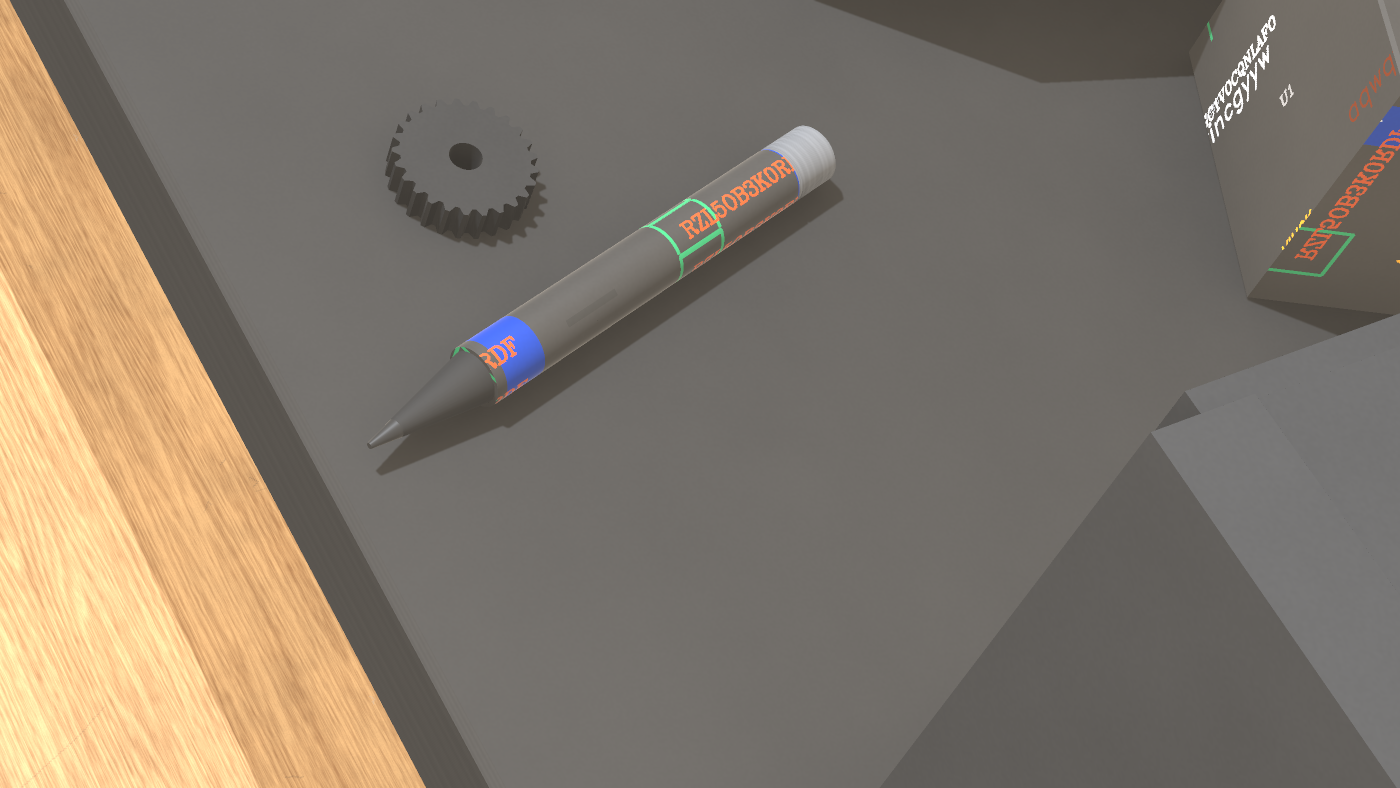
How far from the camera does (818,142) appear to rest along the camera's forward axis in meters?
0.549

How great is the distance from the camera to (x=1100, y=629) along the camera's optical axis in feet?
1.028

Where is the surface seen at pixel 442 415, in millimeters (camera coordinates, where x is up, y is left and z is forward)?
(-4, 48, 489)

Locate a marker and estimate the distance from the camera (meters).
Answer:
(617, 282), 0.512 meters

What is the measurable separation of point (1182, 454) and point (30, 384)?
1.053 m

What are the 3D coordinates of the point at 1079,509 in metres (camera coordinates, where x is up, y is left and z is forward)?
(-0.024, -0.077, 0.530)

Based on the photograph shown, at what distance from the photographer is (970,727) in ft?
1.126

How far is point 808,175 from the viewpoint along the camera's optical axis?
54.6 cm

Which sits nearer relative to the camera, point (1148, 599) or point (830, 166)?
point (1148, 599)

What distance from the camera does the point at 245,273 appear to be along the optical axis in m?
0.504

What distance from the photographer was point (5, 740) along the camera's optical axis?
116.7 centimetres

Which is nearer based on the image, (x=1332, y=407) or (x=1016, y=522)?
(x=1332, y=407)

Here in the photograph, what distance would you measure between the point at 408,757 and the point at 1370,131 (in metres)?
0.773

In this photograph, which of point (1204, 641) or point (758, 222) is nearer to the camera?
point (1204, 641)

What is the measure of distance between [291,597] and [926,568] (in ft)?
2.559

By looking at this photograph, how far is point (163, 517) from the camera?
1.254 metres

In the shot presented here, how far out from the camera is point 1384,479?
30.2 cm

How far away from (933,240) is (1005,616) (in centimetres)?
9.3
